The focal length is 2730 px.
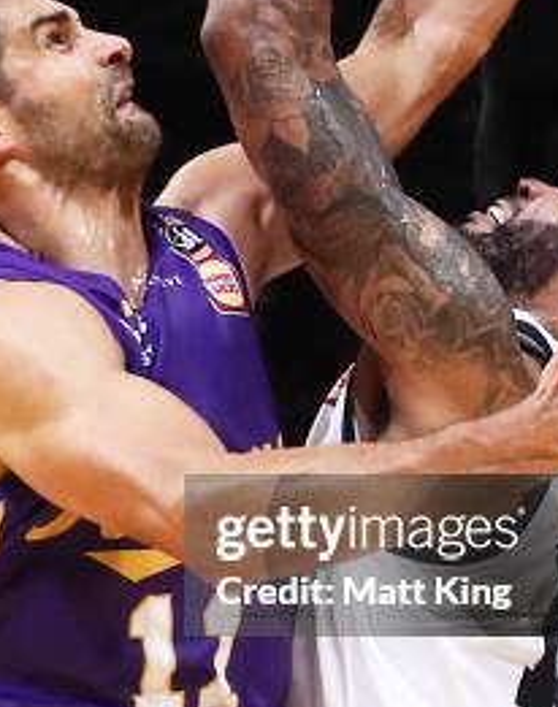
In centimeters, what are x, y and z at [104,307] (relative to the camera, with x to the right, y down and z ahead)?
(-21, -6, 333)

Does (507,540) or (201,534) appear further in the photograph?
(507,540)

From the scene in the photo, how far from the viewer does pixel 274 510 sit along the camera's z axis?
3024 millimetres

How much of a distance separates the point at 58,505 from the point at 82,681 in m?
0.24

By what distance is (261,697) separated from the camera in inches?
134

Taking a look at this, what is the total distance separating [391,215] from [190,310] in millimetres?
296

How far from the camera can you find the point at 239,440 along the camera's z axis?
345cm

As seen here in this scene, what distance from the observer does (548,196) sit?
3944 mm

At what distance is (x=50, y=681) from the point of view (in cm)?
328

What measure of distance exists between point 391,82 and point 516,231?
279 mm

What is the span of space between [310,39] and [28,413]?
0.68m

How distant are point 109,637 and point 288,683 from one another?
0.36 metres

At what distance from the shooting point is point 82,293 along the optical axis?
3.32 metres

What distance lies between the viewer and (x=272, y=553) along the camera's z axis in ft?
10.1

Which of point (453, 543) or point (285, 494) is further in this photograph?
point (453, 543)

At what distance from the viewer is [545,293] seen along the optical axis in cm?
388

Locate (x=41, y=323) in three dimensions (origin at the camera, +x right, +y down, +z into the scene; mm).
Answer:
(-278, -35, 3193)

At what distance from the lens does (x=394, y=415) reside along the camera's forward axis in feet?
11.7

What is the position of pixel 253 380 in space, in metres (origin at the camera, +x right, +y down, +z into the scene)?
(-0.03, 0.03, 3.52)

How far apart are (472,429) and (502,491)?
0.63m

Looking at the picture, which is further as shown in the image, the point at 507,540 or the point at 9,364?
the point at 507,540
